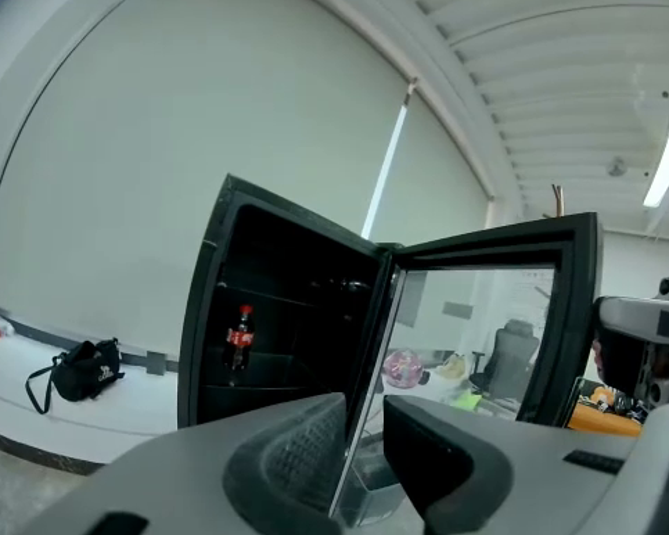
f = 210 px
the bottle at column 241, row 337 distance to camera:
46.9 cm
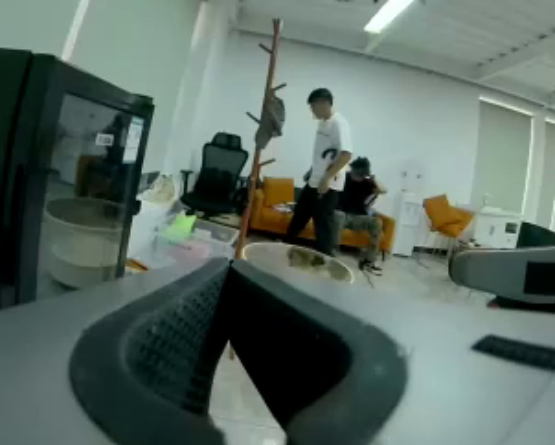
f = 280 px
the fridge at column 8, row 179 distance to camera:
27.6 cm
